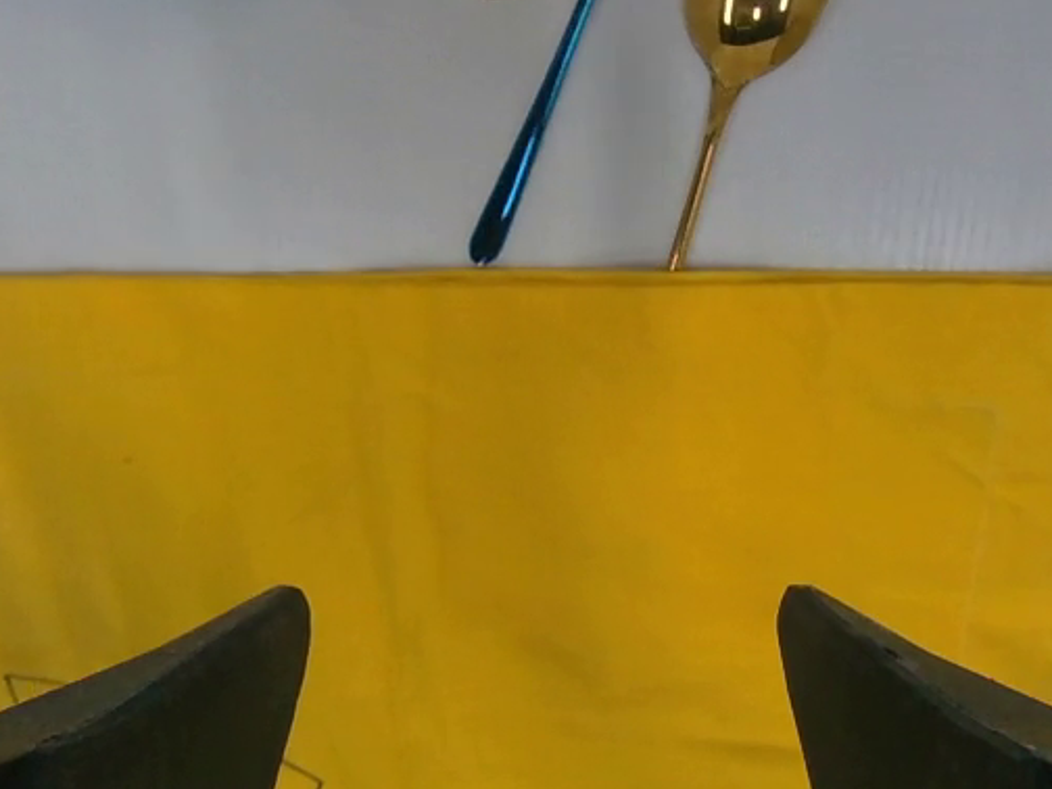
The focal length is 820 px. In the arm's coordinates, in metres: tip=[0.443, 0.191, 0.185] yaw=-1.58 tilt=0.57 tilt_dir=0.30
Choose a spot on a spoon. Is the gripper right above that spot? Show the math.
Spoon: pixel (750, 26)
Where the gripper would land: (632, 399)
Gap right in the picture ≈ 0.033 m
Gap up in the picture ≈ 0.121 m
Picture right, in the arm's axes = (cos(yaw), sin(yaw)) = (cos(-1.58), sin(-1.58)) = (-0.009, -1.000)
Picture up, in the arm's axes = (-sin(yaw), cos(yaw)) = (1.000, -0.009)
Move = gap right × picture right + gap up × picture up = 0.033 × (-0.009, -1.000) + 0.121 × (1.000, -0.009) = (0.121, -0.034) m
Target = tip + move = (0.443, 0.191) + (0.121, -0.034) = (0.564, 0.157) m
Length of the move = √(0.121² + (-0.034)²) = 0.126 m
Lined up (within 0.02 m)? 0.126 ≥ 0.02, so no
